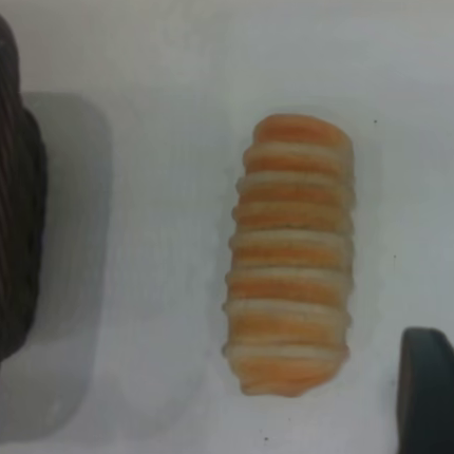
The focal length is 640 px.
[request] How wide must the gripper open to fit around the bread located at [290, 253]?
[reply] roughly 61 mm
